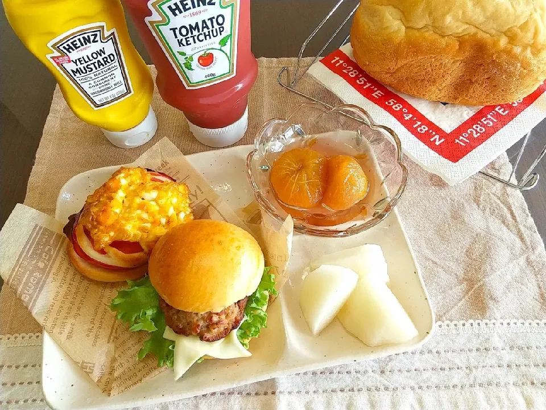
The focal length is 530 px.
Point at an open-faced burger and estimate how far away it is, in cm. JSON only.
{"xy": [125, 223], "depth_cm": 36.3}
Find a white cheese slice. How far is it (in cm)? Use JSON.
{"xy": [202, 349], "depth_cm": 34.2}
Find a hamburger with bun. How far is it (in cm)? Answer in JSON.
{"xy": [199, 294], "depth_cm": 34.1}
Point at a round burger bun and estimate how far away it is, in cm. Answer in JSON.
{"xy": [205, 266], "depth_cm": 34.3}
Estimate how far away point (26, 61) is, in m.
0.567
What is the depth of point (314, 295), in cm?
36.5
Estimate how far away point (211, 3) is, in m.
0.355
